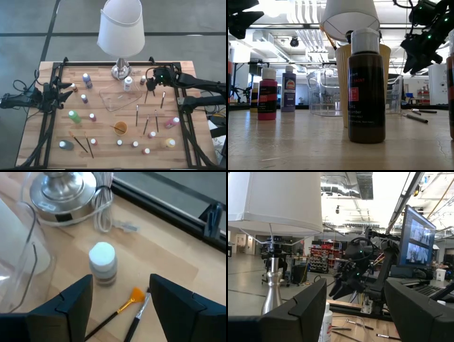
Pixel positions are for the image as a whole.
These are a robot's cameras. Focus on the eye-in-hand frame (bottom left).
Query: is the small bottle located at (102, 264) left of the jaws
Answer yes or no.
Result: yes
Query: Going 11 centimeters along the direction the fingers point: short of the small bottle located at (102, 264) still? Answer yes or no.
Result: no
